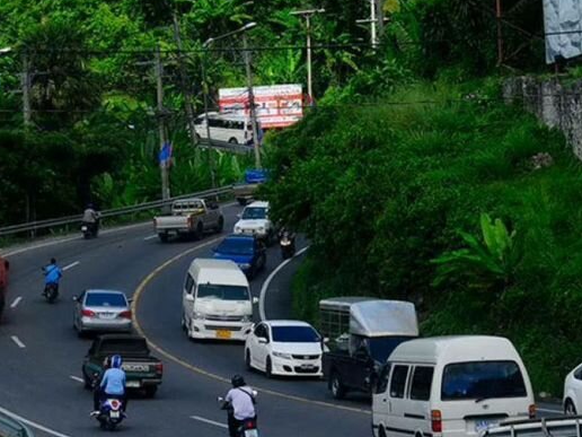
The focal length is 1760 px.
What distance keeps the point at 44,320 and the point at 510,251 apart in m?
17.6

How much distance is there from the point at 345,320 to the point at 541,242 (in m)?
5.54

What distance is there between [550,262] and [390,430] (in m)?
17.4

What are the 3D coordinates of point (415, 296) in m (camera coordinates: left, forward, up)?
(-3.61, 50.97, -2.25)

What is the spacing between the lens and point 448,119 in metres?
58.8

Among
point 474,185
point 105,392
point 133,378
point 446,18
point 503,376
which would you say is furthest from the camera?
point 446,18

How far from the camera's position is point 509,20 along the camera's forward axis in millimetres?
62320

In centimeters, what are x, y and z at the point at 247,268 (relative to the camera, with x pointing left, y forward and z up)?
(163, 6591, -186)

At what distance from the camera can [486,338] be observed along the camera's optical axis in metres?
26.7

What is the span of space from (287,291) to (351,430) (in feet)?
98.3

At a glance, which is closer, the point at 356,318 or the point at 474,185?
the point at 356,318

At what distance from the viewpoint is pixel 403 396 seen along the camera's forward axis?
27.0 meters

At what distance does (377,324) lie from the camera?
41645 millimetres

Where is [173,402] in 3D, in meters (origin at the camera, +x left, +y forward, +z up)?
(2.68, 39.88, -4.17)

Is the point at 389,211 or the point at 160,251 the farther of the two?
the point at 160,251

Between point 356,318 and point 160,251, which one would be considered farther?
point 160,251

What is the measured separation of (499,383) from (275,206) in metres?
34.1

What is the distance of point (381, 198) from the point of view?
53.5m

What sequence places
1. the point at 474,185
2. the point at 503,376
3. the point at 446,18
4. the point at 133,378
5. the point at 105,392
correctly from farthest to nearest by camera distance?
the point at 446,18 → the point at 474,185 → the point at 133,378 → the point at 105,392 → the point at 503,376

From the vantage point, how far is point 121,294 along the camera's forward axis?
53.6m

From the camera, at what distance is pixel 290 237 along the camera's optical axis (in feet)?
232

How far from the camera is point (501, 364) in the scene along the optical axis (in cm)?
2633

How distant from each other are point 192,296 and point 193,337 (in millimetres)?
1241
